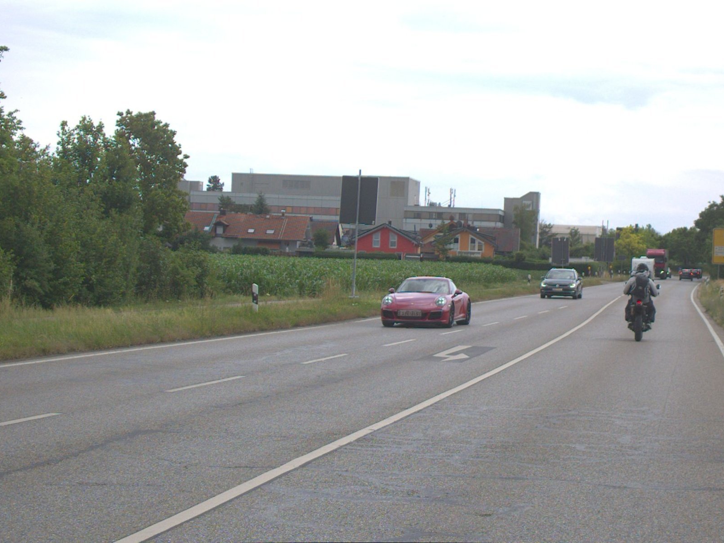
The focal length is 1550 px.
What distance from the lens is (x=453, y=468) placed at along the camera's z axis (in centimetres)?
1166

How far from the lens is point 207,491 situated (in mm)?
10123

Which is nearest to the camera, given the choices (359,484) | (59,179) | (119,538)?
(119,538)

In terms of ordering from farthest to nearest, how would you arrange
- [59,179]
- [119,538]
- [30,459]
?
[59,179]
[30,459]
[119,538]

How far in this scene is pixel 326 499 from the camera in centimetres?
1009

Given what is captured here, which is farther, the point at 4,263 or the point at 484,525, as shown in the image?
the point at 4,263

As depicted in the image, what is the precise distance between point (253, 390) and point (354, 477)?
7.25 meters

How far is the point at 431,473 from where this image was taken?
1131cm

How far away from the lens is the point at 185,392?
17.7 metres

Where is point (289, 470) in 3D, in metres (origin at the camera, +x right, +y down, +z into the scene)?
(-0.52, 1.43, 11.19)

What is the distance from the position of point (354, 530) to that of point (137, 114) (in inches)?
1880

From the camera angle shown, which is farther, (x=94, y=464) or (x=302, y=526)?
(x=94, y=464)

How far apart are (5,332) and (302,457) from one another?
13.8m

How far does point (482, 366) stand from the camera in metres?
23.5

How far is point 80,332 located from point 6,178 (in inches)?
637

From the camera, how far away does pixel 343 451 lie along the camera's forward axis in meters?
12.4

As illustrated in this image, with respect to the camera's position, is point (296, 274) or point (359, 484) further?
point (296, 274)

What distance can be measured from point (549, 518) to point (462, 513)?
1.74 feet

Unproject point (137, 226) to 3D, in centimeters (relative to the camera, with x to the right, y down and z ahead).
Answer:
(-706, -142, 4869)

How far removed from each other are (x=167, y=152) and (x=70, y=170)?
36.1 ft

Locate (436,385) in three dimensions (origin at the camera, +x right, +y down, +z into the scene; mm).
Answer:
(948, 1442, 19802)

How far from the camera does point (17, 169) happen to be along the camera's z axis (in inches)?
1625

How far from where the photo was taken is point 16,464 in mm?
11121
